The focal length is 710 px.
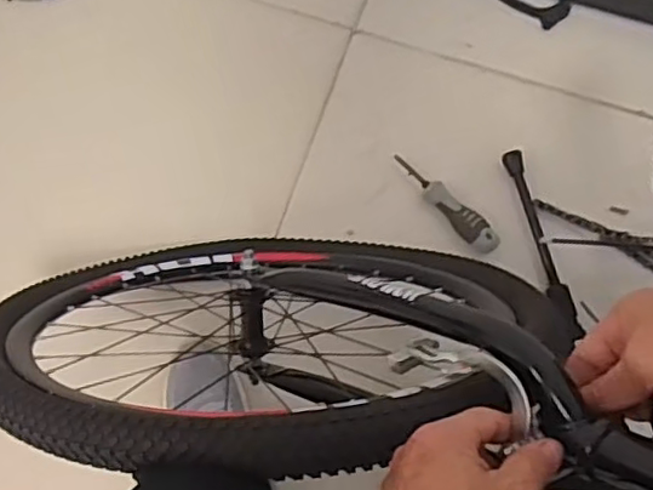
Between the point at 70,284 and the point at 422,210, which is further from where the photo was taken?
the point at 422,210

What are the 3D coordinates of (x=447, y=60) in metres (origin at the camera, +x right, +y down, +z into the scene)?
(0.147, -0.235, 1.031)

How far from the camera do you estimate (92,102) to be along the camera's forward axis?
3.252 feet

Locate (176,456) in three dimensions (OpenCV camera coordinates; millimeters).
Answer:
(-94, 132, 424)

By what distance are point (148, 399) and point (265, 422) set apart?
0.444m

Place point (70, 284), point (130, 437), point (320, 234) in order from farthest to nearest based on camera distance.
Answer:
point (320, 234) > point (70, 284) > point (130, 437)

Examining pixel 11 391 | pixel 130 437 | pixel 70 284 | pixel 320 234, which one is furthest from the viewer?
pixel 320 234

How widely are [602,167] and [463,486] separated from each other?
746 millimetres

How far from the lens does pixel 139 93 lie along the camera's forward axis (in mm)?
1010

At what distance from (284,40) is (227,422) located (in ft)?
2.304

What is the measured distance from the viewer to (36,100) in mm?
966

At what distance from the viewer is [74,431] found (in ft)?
1.453

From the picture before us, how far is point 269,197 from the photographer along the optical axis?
0.986m

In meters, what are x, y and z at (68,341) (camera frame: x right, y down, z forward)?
(-0.247, 0.091, 0.644)

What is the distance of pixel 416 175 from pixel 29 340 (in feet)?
1.776

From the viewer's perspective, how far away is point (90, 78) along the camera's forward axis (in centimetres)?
99.6

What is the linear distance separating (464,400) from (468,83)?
64.7 centimetres

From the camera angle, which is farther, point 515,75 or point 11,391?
point 515,75

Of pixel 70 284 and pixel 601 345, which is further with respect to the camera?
pixel 70 284

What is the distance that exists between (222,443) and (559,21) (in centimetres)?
82.2

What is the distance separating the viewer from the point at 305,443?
1.405 feet

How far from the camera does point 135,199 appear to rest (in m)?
0.989

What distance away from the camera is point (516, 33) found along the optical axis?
104.3cm
